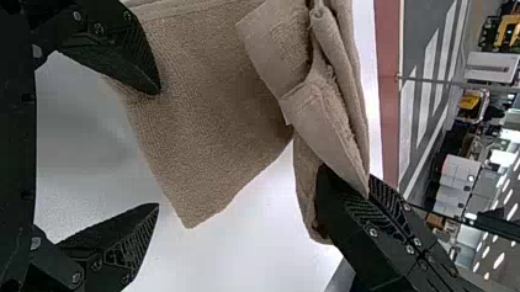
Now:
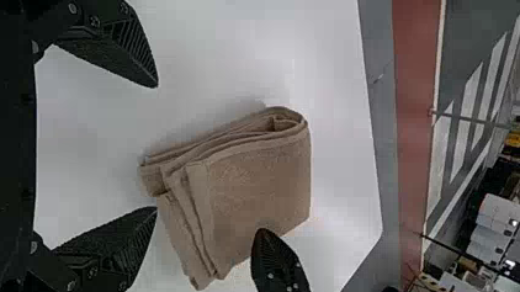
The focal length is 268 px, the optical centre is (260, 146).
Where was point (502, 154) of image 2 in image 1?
[457, 117]
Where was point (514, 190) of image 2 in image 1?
[469, 149]
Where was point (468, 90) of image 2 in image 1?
[428, 57]
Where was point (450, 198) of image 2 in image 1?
[417, 163]
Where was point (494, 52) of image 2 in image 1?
[448, 19]
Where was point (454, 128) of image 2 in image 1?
[417, 95]
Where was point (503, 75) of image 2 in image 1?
[455, 41]
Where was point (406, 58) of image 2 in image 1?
hidden
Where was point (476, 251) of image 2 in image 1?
[441, 209]
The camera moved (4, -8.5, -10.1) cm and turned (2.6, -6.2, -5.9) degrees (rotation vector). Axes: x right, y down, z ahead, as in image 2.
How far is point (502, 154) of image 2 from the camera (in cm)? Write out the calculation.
Same point in image 1: (457, 117)
Lens distortion: small
Without the rotation = (457, 117) rotated by (-2.6, 6.2, 5.9) degrees = (507, 151)
Shift in x = 507 - 502 = 5 px, too small to triangulate
Depth by eye ~ 706.4 cm
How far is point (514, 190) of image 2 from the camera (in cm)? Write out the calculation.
Same point in image 1: (469, 149)
Lens distortion: small
Without the rotation = (469, 149) rotated by (-2.6, 6.2, 5.9) degrees = (519, 187)
Shift in x = 519 - 514 = 5 px, too small to triangulate
Depth by eye ~ 705.0 cm
